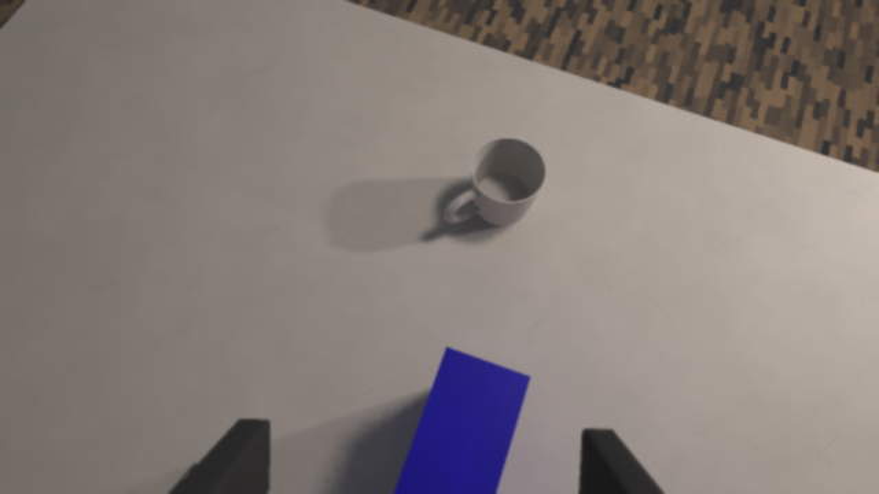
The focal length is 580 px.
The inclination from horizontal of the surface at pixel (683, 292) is 0 degrees.
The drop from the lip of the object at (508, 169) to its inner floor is 58 mm.
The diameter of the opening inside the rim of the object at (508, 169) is 69 mm.
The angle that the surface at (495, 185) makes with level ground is 0 degrees.
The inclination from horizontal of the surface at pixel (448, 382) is 0 degrees.
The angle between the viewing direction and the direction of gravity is 23 degrees.
